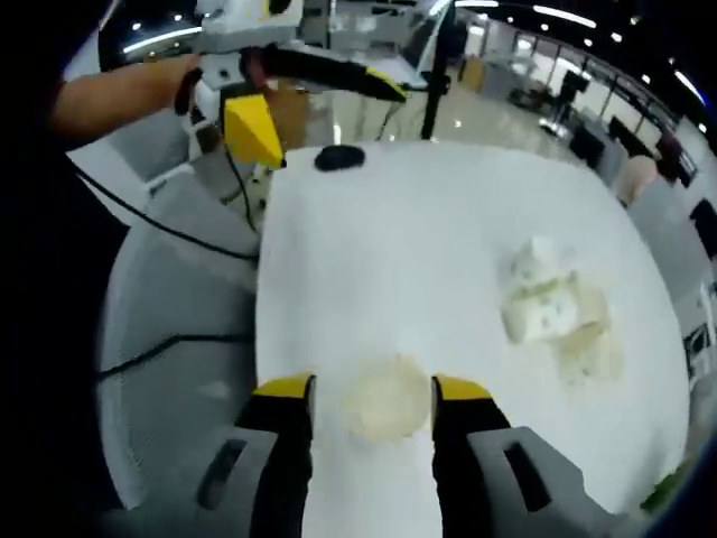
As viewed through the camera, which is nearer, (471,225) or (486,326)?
(486,326)

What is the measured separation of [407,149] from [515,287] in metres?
0.375

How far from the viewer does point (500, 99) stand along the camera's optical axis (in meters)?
3.376

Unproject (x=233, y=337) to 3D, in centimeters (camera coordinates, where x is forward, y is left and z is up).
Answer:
(25.9, 17.4, -8.3)

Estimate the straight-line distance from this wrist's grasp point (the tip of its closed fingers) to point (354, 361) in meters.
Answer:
0.133

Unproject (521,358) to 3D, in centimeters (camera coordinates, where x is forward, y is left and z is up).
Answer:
(25.0, -19.8, -11.2)

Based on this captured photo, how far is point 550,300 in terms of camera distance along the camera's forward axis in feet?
0.742

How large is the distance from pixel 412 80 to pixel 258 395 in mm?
550

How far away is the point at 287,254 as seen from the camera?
0.320 meters

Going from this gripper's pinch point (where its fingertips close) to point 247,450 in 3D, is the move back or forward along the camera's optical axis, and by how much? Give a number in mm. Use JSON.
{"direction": "back", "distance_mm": 78}

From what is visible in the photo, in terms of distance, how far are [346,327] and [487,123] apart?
371.6cm

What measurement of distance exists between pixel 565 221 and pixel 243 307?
25.54 inches

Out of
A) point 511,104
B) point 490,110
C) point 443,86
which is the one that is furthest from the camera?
point 511,104

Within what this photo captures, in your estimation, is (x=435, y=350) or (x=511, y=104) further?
(x=511, y=104)

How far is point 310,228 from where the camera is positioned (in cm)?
34.6

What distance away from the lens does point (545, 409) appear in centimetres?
20.9

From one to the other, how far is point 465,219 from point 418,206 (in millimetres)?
83

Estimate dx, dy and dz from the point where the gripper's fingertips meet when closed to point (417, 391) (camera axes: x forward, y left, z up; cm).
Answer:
(3.5, -2.5, -3.5)

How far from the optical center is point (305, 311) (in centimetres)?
27.8

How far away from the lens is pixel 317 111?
1698 mm

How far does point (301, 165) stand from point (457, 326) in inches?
16.15

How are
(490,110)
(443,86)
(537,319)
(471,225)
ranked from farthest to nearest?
(490,110)
(443,86)
(471,225)
(537,319)

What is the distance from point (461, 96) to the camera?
3.221 meters

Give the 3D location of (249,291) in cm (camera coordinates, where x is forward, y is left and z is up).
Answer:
(30.6, 17.1, -2.7)

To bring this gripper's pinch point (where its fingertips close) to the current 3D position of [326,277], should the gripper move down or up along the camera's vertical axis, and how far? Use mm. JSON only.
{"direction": "up", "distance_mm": 49}

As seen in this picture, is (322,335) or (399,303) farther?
(399,303)

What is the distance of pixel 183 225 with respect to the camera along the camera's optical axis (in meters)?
0.207
